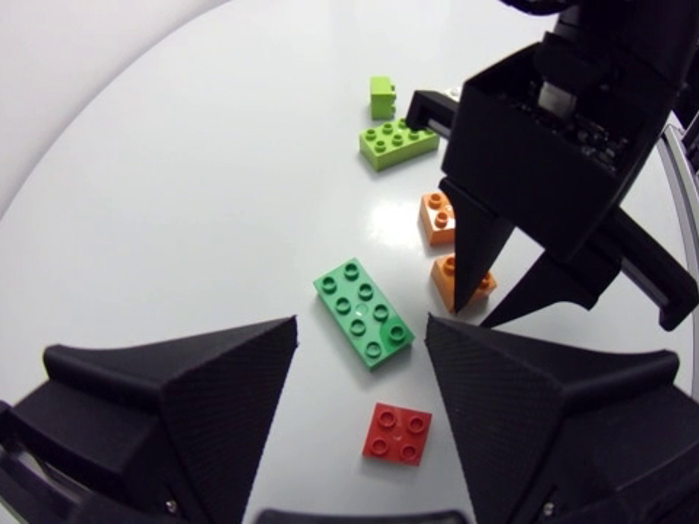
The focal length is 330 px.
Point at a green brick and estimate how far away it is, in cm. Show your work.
Location: (372, 326)
Edge pixels: (334, 269), (391, 354)
Size in the image = sqrt((391 - 334)^2 + (354 - 269)^2) = 102 px
Actual size ≈ 6.2 cm
Depth = focal length * actual size / size in the image = 330 * 6.2 / 102 = 20.1 cm
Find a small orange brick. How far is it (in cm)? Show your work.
Location: (437, 216)
Edge pixels: (432, 192), (443, 244)
Size in the image = sqrt((443 - 432)^2 + (244 - 192)^2) = 53 px
Actual size ≈ 3.7 cm
Depth = focal length * actual size / size in the image = 330 * 3.7 / 53 = 23.0 cm
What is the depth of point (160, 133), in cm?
32.0
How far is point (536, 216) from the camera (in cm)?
9.7
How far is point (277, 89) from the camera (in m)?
0.342
